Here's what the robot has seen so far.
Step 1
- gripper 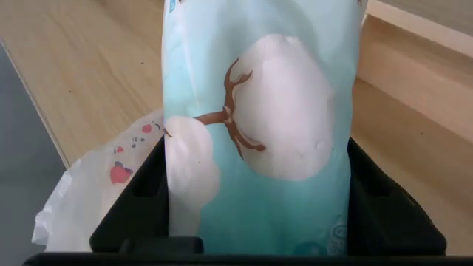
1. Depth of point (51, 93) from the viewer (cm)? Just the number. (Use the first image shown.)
40.7
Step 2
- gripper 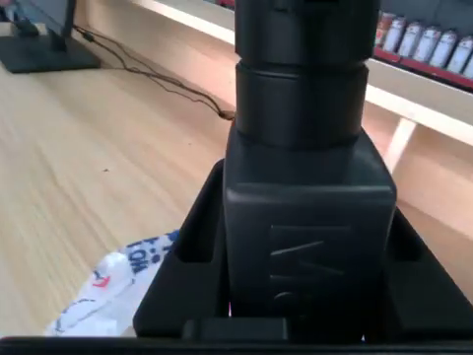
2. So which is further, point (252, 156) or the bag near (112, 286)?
bag near (112, 286)
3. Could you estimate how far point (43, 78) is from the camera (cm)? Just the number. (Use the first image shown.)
42.8
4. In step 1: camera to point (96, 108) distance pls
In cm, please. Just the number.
39.3
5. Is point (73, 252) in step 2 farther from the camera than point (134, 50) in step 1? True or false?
False.
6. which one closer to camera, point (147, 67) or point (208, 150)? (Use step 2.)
point (208, 150)
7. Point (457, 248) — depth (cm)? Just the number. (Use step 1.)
29.9
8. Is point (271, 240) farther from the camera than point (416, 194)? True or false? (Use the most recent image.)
False.
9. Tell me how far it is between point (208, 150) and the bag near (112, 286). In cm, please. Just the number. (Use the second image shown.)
32.1
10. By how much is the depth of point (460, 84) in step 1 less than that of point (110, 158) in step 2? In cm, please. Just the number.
12.4
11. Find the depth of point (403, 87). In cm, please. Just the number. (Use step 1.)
42.6
